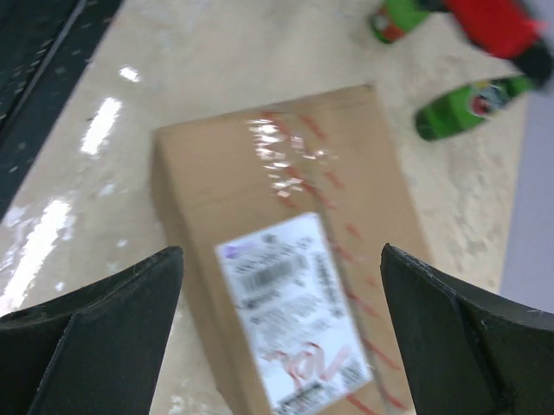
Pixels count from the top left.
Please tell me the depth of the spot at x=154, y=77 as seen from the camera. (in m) 0.400 m.
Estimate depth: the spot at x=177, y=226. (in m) 0.242 m.
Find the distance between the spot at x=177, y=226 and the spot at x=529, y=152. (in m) 0.693 m.
